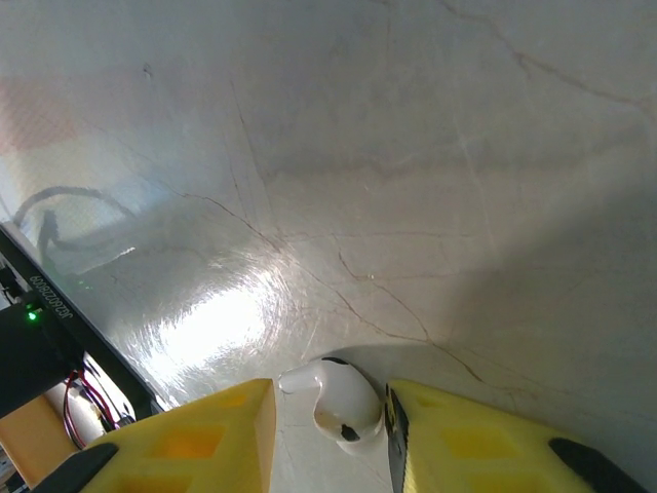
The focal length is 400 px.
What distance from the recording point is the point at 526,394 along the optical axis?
0.070 metres

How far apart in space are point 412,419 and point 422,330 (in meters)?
0.017

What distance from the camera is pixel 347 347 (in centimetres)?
9.6

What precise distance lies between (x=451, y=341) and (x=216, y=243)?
68 millimetres

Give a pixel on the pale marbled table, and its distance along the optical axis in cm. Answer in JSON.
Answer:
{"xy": [411, 205], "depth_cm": 6.8}

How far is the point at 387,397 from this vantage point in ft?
0.293

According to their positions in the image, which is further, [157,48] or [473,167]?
[157,48]

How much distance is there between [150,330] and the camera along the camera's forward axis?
0.179m

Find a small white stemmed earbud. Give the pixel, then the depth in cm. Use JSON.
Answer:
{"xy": [339, 402], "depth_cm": 8.7}

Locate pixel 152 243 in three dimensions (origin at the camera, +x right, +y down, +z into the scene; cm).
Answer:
(-6.0, -0.1, 14.0)

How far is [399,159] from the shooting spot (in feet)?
0.216

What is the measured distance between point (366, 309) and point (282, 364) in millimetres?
44

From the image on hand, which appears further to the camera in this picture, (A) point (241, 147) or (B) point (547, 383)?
(A) point (241, 147)

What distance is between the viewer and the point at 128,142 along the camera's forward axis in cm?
12.0

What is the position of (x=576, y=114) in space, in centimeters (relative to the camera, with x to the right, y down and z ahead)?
(3.1, -1.6, 4.8)

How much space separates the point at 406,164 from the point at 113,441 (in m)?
0.065

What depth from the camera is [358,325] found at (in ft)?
0.294

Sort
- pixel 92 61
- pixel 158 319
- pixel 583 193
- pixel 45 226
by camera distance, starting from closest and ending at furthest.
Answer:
pixel 583 193 → pixel 92 61 → pixel 158 319 → pixel 45 226

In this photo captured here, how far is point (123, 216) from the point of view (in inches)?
5.73
